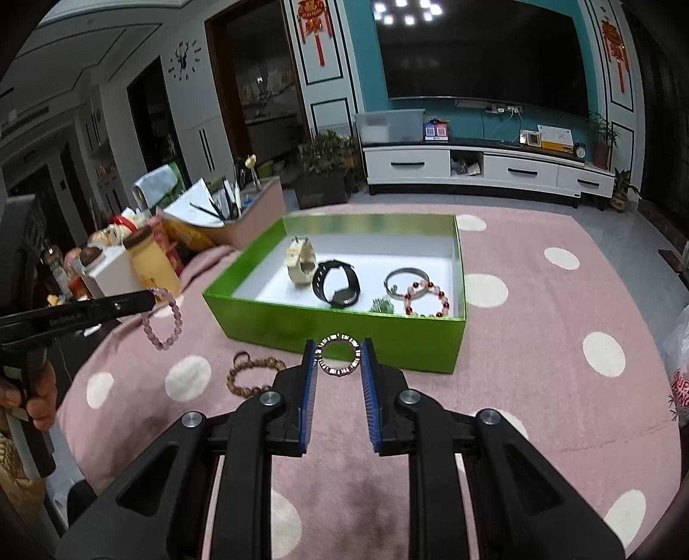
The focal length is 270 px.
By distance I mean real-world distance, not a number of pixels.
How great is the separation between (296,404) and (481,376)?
210mm

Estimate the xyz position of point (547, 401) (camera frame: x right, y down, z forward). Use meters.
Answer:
(0.193, 0.113, 0.171)

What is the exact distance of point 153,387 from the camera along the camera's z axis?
25.9 cm

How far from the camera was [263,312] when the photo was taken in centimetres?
25.3

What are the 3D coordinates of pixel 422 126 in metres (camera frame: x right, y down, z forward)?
(0.549, -1.024, 1.505)

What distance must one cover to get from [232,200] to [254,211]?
58 millimetres

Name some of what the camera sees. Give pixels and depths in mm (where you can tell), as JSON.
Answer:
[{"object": "red-and-pink bead bracelet", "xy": [426, 300]}, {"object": "brown bead bracelet", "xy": [252, 375]}, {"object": "TV stand", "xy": [487, 166], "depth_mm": 1480}, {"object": "green trinket", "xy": [381, 306]}, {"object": "black watch", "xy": [338, 282], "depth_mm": 374}, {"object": "pink bead bracelet", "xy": [166, 319]}]

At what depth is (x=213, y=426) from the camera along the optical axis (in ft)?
0.223

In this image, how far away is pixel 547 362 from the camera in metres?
0.204

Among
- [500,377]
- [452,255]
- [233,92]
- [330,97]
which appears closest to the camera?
[500,377]

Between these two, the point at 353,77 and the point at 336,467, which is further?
the point at 353,77

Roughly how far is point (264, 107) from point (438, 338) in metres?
4.473

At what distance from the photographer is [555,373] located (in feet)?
0.625

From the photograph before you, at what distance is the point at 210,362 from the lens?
287 millimetres

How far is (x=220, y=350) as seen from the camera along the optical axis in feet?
0.994

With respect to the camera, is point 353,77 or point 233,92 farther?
point 233,92

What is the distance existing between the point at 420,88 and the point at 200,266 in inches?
75.61

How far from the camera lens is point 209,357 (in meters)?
0.295
